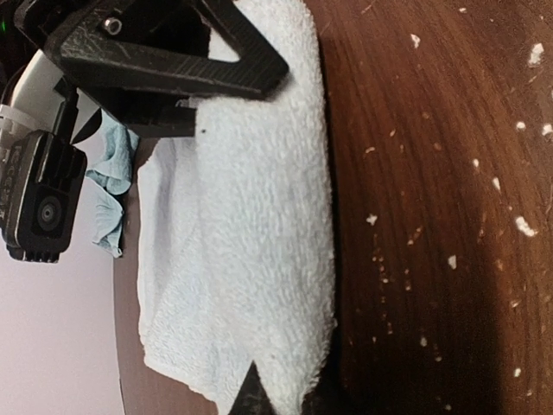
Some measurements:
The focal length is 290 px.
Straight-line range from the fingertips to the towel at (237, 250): 0.05 metres.
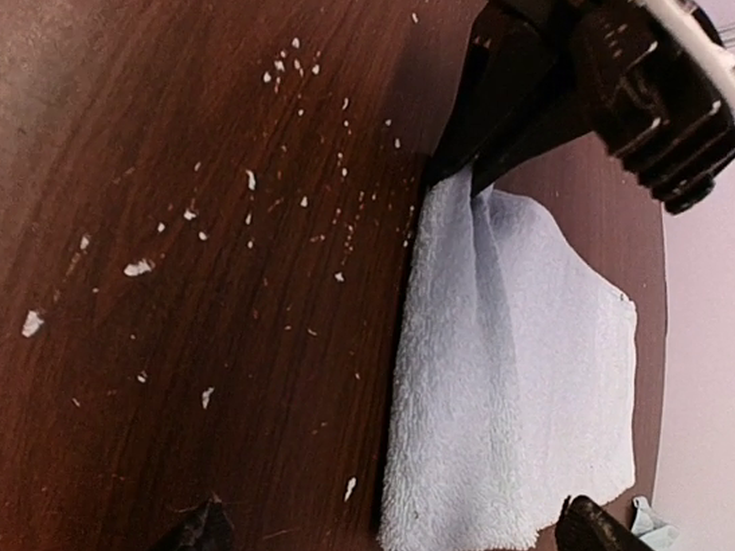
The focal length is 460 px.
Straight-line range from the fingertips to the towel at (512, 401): 0.13 metres.
